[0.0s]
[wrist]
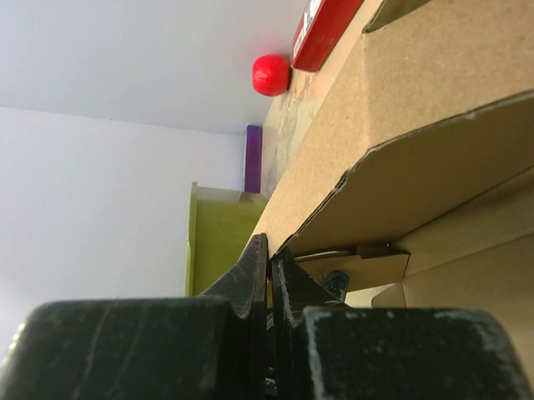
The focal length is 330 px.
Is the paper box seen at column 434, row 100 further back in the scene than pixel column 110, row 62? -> no
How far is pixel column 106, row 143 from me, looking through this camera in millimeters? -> 816
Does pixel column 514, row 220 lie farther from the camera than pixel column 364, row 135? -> yes
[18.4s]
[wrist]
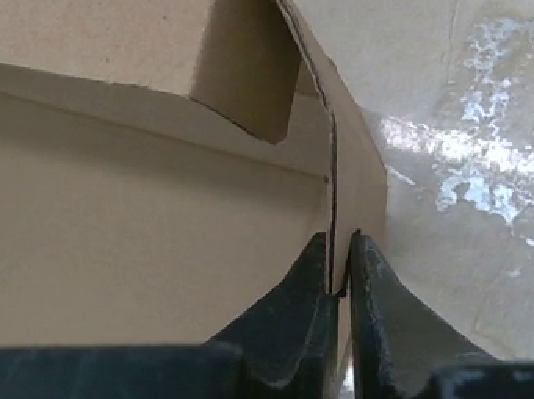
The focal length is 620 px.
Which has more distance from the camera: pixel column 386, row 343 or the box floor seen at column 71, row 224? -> box floor seen at column 71, row 224
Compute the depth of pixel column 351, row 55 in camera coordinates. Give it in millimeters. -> 231
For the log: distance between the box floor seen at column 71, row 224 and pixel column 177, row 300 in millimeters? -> 54
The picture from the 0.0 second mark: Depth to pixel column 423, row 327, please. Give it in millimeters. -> 32
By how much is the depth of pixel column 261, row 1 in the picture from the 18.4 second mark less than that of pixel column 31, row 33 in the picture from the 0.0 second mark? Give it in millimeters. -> 447
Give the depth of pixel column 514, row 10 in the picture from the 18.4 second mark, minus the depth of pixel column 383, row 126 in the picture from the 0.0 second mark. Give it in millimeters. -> 133
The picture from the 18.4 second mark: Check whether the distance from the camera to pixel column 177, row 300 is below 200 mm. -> no
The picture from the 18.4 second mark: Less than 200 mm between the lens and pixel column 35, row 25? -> yes
